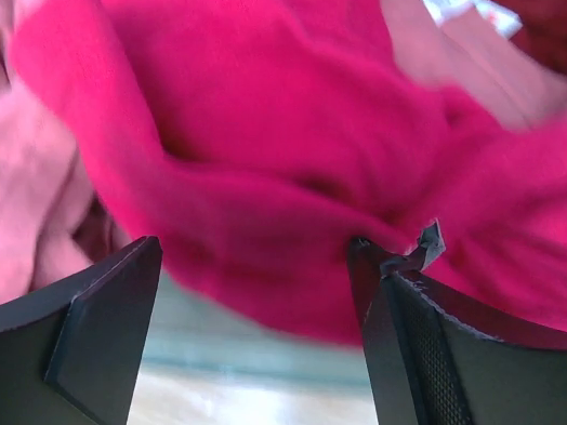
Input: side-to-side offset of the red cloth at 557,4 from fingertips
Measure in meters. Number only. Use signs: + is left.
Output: -0.137
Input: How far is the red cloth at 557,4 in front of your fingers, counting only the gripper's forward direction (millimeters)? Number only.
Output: 108
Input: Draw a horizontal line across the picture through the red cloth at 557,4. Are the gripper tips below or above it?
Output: below
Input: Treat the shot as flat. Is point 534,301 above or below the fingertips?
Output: below
